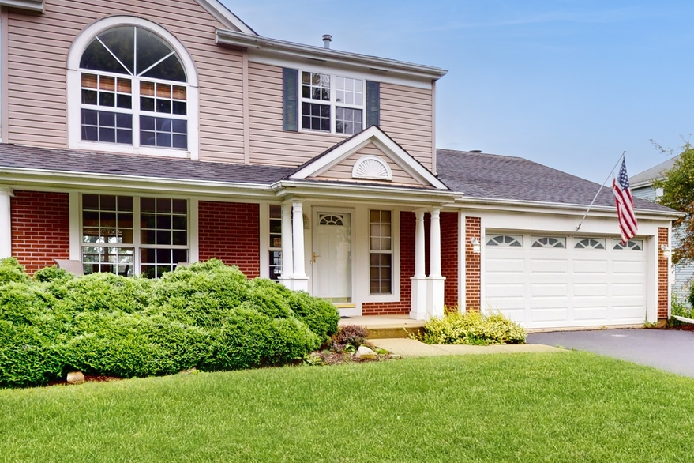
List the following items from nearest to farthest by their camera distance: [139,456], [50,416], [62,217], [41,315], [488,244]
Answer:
1. [139,456]
2. [50,416]
3. [41,315]
4. [62,217]
5. [488,244]

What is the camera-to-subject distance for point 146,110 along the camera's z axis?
11855mm

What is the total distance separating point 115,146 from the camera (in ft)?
38.0

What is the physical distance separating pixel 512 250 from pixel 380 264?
3081 mm

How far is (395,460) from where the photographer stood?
194 inches

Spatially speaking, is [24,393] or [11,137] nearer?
[24,393]

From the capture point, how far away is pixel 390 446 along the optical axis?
5.22m

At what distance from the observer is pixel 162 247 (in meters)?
11.5

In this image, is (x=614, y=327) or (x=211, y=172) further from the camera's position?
(x=614, y=327)

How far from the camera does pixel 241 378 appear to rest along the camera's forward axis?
24.2ft

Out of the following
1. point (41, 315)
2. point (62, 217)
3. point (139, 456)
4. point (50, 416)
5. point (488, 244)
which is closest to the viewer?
point (139, 456)

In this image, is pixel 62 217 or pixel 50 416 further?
pixel 62 217

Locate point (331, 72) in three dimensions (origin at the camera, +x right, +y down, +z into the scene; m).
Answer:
(-0.34, -3.54, 13.20)

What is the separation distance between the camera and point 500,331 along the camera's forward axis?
10.8 meters

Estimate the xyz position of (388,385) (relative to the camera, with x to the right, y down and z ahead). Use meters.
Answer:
(0.49, 1.84, 7.04)

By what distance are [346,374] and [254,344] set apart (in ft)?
4.92

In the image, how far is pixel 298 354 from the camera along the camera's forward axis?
867 centimetres

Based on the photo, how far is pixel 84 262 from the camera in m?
10.9

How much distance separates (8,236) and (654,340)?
12427 mm

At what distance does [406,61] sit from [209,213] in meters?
5.78

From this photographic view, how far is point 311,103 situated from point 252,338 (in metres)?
6.48

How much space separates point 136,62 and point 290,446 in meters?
9.17

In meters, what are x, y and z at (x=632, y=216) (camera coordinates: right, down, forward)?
(6.06, -0.31, 12.51)
